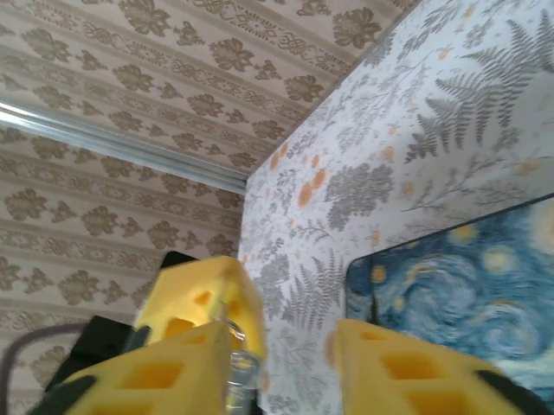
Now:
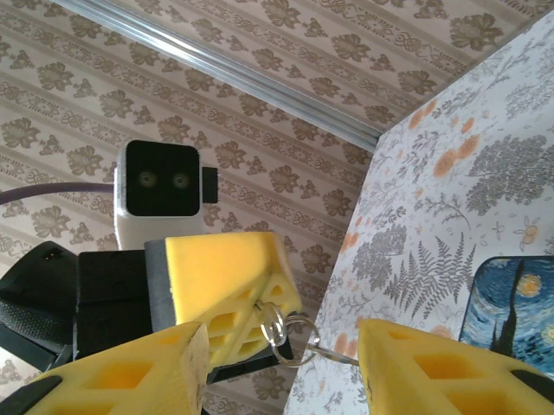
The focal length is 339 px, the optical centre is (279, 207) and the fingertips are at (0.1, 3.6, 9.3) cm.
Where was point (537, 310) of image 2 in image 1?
[387, 290]
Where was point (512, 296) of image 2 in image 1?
[370, 284]
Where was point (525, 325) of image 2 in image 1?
[383, 303]
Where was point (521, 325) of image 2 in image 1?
[380, 304]
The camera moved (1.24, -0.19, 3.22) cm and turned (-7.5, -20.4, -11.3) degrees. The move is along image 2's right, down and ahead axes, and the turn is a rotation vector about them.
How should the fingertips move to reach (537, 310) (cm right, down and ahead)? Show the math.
In image 1: (387, 290)
Lens distortion: small, but the shift is too small to rely on once the turn is undone
Estimated depth ≈ 16.5 cm
Right of the camera ≈ 12.7 cm
Down from the camera ≈ 5.1 cm
Offset = (right, down, depth) - fingertips = (12.7, 5.1, 16.5) - (0.1, 3.6, 9.3) = (12.6, 1.5, 7.2) cm
Would closing now pinch that exact spot? no
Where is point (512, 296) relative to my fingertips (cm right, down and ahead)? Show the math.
In image 1: (370, 284)
Lens distortion: small
With the camera's turn undone = (370, 284) rotated by (7.5, 20.4, 11.3) degrees = (498, 279)
Shift in y = 279 - 296 = -17 px
Pixels from centre = 279 - 207 = 72 px
Depth = (focal length × move down - pixels from centre × move ahead) / shift = (339 × (-0.19) - 72 × 3.22) / (-17) = (-64.41 - 231.84) / (-17) = -296.25 / (-17) = 17.4 cm
Right of the camera ≈ 12.2 cm
Down from the camera ≈ 4.6 cm
Offset = (right, down, depth) - fingertips = (12.2, 4.6, 17.4) - (0.1, 3.6, 9.3) = (12.1, 1.0, 8.1) cm
Would closing now pinch that exact spot? no
